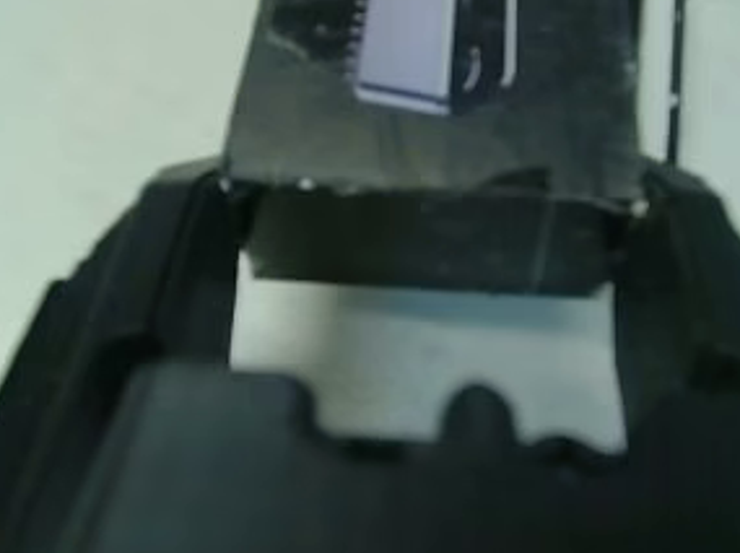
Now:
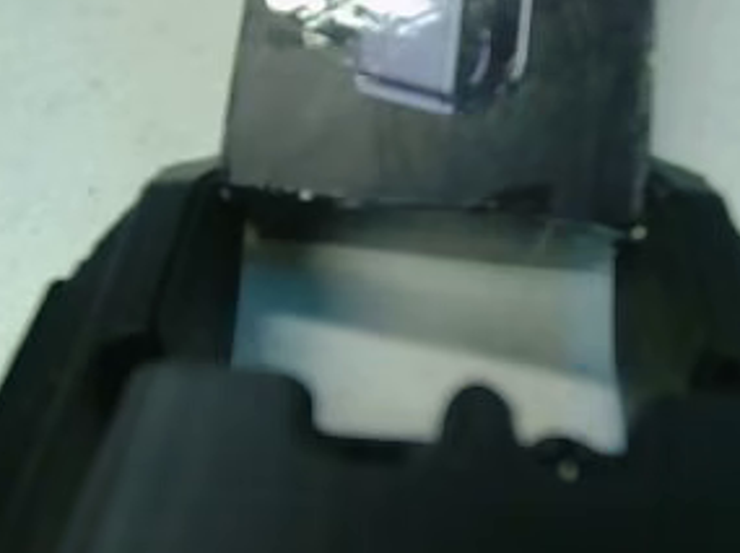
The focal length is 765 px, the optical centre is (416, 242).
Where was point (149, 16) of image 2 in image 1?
hidden
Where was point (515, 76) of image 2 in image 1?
moved
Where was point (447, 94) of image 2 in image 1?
moved
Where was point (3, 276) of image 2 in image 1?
hidden
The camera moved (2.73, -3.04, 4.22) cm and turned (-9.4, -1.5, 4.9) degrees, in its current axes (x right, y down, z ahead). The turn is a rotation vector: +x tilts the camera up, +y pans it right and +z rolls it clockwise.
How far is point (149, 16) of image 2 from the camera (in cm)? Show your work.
Match in image 1: hidden, so can't triangulate
Estimated depth ≈ 15.8 cm
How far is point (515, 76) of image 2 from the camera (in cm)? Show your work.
Match in image 1: it moved, so can't triangulate
Estimated depth ≈ 10.1 cm
